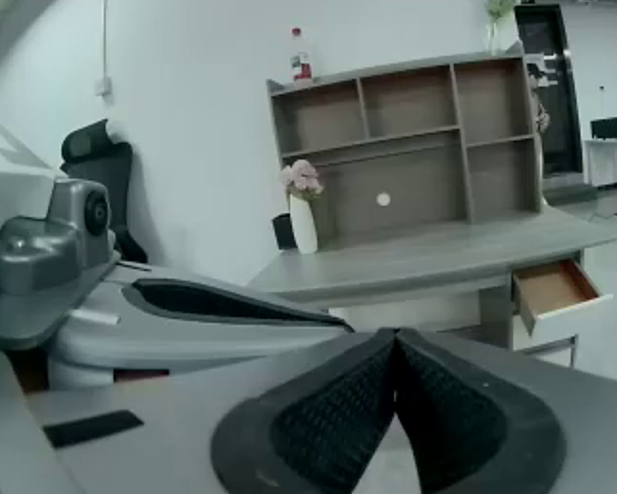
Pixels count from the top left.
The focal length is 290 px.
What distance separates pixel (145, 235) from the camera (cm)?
151.8 centimetres
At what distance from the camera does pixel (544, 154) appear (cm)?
283.0 centimetres
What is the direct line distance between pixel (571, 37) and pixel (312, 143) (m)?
4.105 metres
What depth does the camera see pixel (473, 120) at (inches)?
33.4 inches
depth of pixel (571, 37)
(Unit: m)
2.064 metres
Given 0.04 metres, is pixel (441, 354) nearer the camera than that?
no
